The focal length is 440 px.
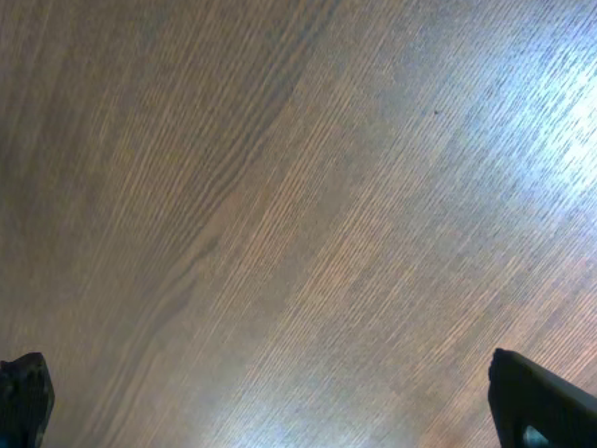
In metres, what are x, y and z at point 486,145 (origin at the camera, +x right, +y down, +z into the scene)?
(0.116, -0.049, 0.281)

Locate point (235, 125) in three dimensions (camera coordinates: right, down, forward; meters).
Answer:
(-0.039, -0.061, 0.269)

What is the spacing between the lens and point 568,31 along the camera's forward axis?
0.26 metres

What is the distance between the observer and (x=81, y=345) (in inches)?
12.74

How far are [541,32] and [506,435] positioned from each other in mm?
246

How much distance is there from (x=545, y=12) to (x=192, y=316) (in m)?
0.29

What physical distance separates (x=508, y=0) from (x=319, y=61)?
0.11m

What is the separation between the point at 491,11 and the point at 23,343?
393 mm

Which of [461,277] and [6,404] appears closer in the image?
[6,404]

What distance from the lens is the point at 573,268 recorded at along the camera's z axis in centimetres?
31.5

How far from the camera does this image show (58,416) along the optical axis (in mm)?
348

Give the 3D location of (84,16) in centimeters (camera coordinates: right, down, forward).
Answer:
(-12.6, -12.2, 24.3)

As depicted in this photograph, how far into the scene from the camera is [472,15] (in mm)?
254

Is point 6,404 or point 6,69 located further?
point 6,69

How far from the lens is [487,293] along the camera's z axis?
0.32m

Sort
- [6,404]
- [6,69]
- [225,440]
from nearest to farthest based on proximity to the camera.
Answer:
[6,404] < [6,69] < [225,440]

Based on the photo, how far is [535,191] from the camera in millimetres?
294

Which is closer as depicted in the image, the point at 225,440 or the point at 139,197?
the point at 139,197

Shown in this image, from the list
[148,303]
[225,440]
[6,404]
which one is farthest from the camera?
[225,440]

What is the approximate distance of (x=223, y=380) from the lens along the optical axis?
1.112 ft

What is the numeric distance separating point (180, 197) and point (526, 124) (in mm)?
221

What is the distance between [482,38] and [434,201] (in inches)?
3.92

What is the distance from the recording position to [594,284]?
320mm
